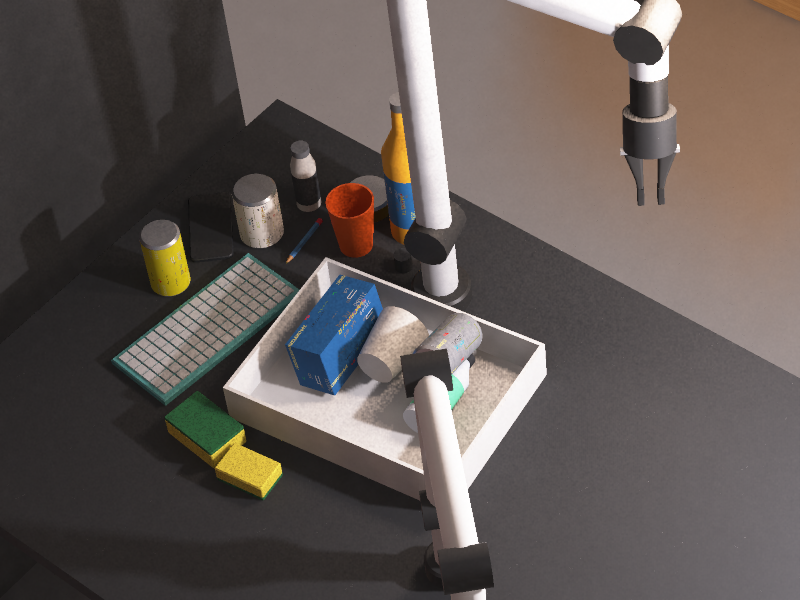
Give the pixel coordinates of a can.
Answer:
(257,210)

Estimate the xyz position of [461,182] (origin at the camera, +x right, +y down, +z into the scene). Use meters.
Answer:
(0.130, -0.248, 4.922)

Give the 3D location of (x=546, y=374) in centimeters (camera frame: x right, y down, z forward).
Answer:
(22.9, 11.6, 365.1)

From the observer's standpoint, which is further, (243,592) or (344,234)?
(344,234)

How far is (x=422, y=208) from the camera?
358.0cm

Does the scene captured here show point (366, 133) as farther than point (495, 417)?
Yes

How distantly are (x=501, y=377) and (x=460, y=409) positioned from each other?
8.8 cm

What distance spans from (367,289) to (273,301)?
7.65 inches

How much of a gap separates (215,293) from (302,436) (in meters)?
0.354

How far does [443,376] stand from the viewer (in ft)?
10.212

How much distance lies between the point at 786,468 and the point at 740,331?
1.119 metres

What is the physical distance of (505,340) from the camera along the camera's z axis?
11.925 feet

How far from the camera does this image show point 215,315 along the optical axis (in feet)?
12.359

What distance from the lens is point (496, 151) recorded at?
4973 millimetres

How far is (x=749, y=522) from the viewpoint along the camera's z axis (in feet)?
11.283

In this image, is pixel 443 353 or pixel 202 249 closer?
pixel 443 353

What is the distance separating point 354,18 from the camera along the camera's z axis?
5.283 metres

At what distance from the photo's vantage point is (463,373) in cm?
360.1
